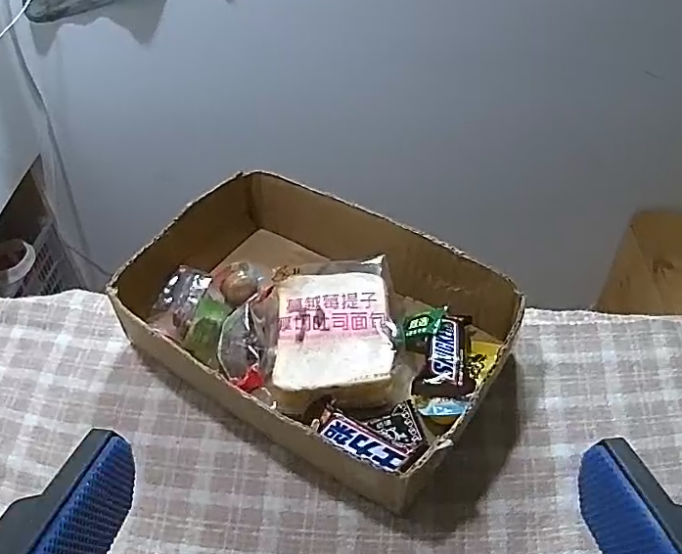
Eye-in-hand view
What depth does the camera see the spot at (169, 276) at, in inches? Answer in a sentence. The spot at (169, 276) is at a depth of 18.2 inches.
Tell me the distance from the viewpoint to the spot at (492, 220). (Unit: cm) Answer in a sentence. The spot at (492, 220) sits 93.7 centimetres from the camera.
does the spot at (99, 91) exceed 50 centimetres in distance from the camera Yes
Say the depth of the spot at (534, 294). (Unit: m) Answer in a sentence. The camera is separated from the spot at (534, 294) by 1.053 metres.
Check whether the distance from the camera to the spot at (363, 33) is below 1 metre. Yes
